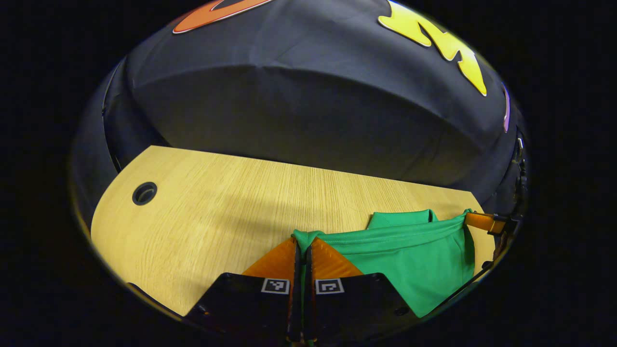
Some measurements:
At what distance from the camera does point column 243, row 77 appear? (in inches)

Close to 6.3 inches.

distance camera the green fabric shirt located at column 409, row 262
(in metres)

Around 0.138 metres.

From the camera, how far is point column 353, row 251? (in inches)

6.0 inches from the camera.

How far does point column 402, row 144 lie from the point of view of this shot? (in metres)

About 0.239 metres from the camera.

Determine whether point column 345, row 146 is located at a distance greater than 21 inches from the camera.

no

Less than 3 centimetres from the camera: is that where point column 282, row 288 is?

no

